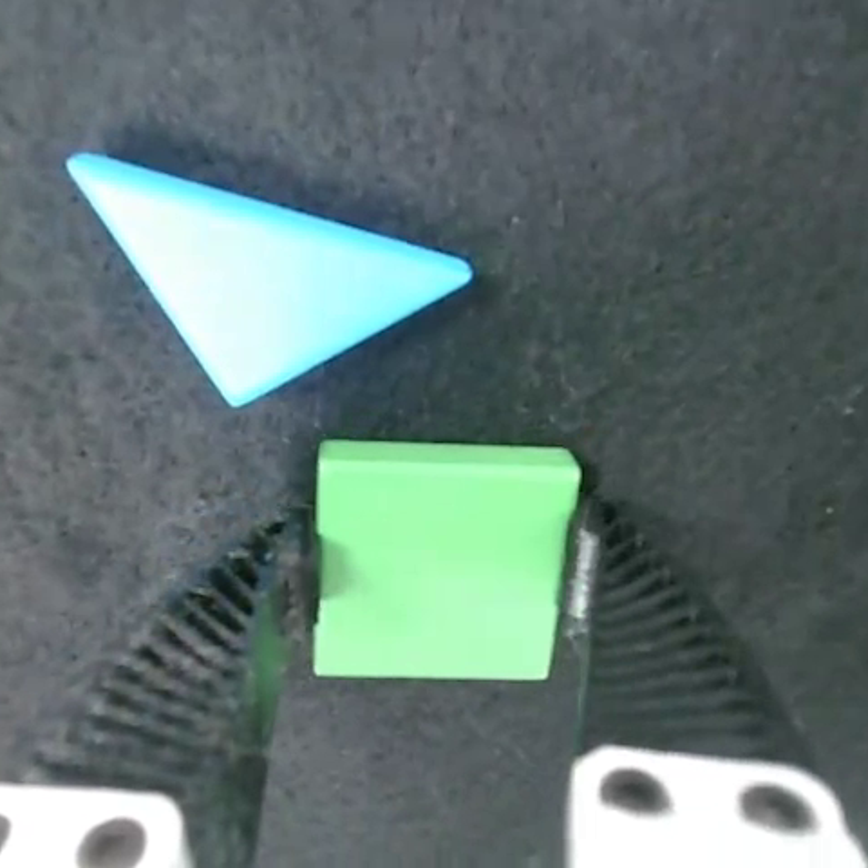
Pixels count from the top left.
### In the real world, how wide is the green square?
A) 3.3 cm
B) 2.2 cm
A

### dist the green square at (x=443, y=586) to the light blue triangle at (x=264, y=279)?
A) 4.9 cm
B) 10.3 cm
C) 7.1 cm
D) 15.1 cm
A

